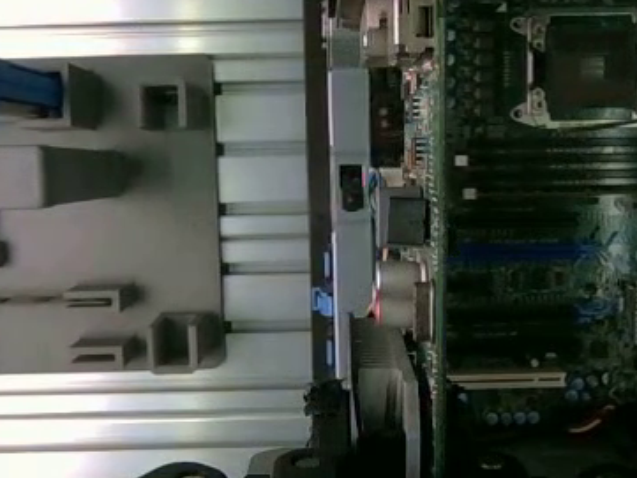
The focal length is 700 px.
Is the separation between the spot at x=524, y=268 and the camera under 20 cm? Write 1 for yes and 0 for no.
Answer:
0
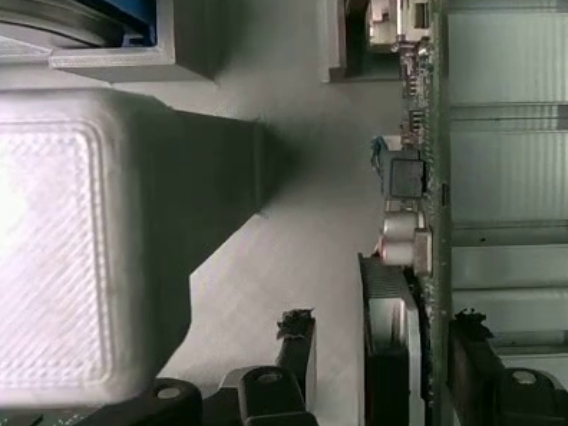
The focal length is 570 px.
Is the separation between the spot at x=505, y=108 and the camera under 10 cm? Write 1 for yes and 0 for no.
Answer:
0
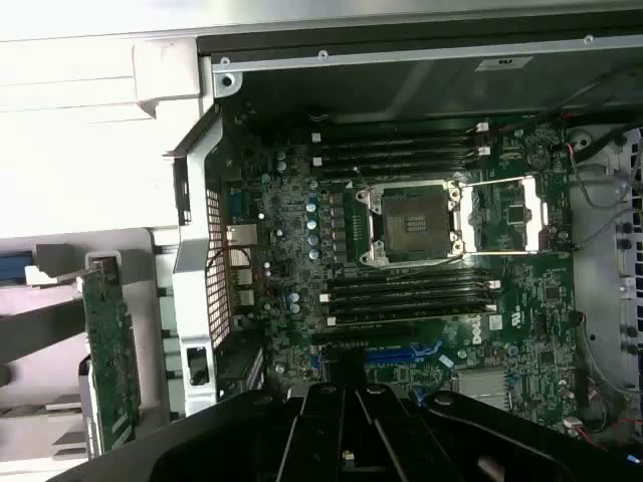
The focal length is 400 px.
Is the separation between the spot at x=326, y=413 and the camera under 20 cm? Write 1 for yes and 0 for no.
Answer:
1
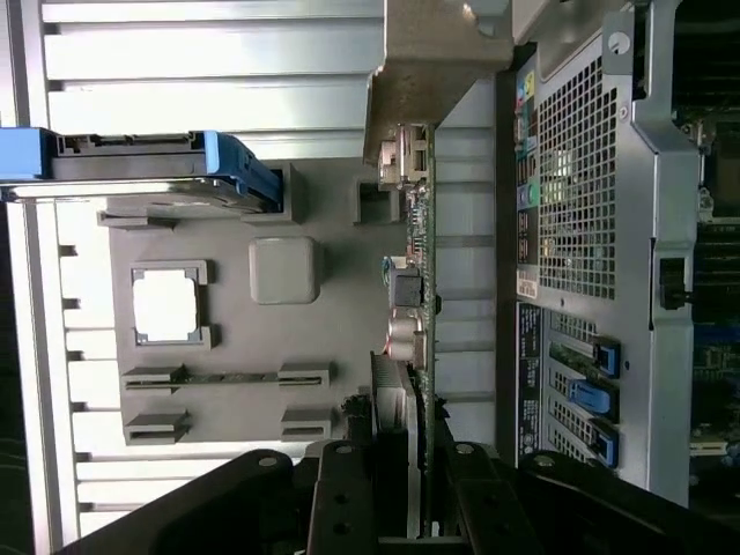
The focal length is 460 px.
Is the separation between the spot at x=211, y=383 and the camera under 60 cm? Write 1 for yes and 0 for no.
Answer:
1
